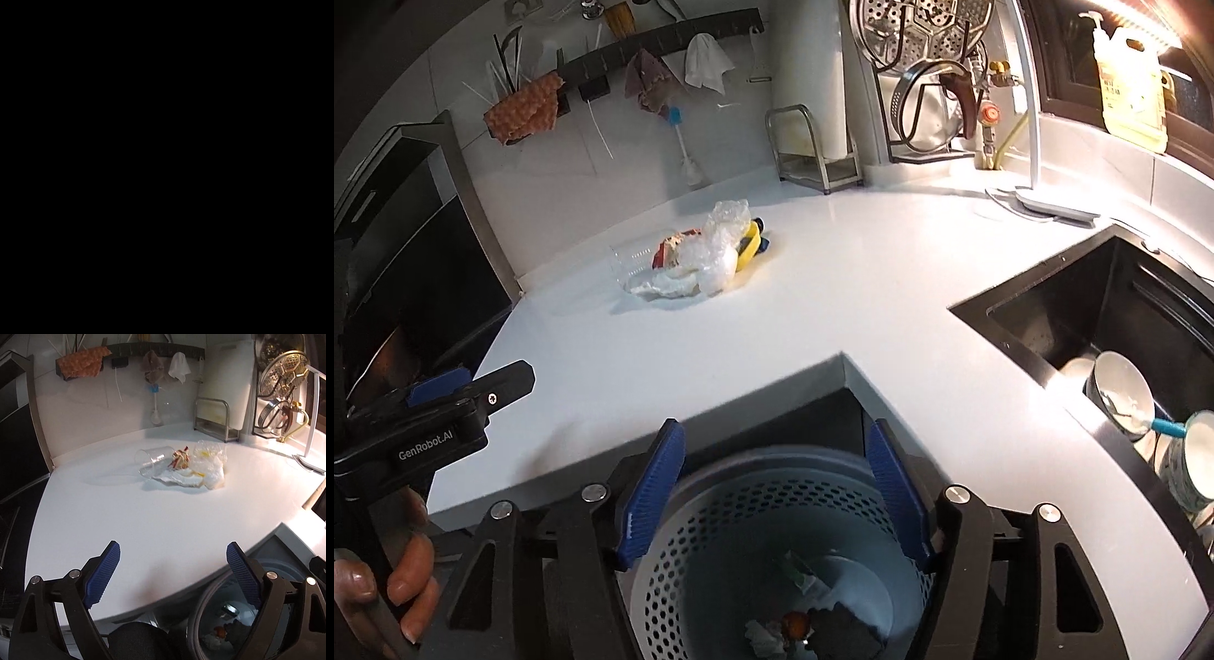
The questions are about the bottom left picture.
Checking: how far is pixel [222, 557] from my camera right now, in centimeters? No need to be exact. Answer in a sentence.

It's about 19cm away.

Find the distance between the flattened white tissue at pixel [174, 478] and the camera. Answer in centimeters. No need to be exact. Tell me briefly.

32cm from the camera.

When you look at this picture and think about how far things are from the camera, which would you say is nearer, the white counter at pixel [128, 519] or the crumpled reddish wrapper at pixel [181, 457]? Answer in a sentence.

The white counter is closest.

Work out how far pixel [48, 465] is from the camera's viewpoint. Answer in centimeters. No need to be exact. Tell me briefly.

Somewhere near 45cm.

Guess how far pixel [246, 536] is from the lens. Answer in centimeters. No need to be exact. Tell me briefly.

Close to 21cm.

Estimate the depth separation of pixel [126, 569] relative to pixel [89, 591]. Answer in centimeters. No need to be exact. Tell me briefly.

13cm more distance.

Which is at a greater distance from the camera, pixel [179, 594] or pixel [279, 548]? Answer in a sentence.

Pixel [279, 548] sits farther back.

